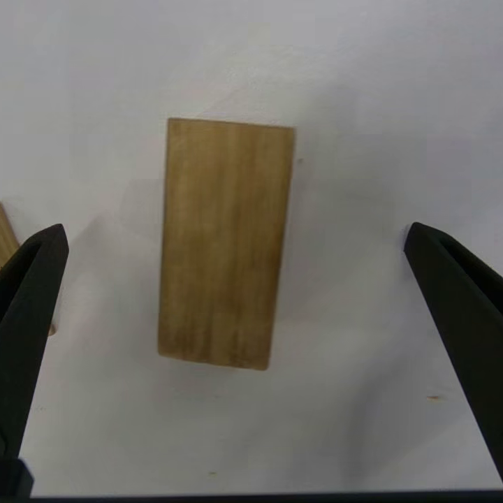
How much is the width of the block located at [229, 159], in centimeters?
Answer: 2.8 cm.
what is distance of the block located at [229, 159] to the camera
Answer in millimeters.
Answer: 101 mm.
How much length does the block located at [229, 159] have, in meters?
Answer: 0.058 m.
